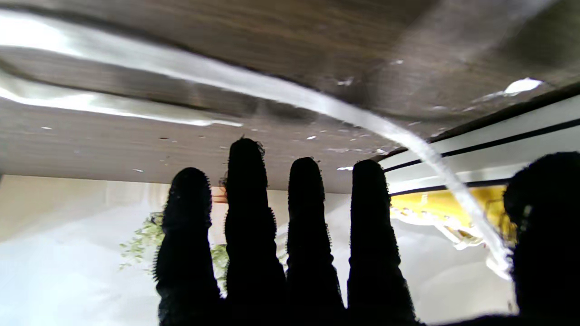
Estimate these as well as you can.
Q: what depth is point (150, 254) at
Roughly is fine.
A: 0.42 meters
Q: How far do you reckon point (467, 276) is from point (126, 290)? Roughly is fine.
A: 0.71 meters
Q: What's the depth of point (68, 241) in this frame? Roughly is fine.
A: 0.39 meters
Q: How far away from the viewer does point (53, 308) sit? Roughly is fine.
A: 0.36 meters
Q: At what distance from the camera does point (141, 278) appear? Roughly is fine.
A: 0.41 meters
